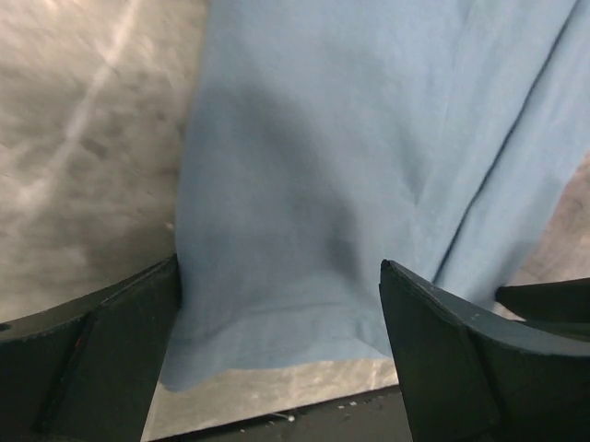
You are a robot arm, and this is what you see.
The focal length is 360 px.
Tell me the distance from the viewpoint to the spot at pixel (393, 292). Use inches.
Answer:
approximately 5.0 in
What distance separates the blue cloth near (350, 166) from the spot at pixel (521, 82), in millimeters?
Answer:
approximately 126 mm
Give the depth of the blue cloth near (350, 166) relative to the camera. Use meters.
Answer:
approximately 0.171 m
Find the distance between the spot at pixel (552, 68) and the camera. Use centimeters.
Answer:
approximately 21.5 cm
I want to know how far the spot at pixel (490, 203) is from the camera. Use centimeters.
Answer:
approximately 24.1 cm
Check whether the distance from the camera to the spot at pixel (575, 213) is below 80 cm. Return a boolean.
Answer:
true
